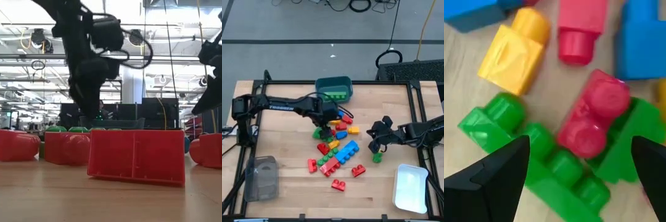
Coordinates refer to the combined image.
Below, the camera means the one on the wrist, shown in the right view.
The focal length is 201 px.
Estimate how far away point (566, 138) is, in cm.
14.1
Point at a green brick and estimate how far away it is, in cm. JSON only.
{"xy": [547, 156], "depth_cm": 14.7}
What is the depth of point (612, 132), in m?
0.147
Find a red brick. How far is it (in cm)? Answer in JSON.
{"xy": [591, 120], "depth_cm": 13.3}
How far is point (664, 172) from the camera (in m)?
0.078
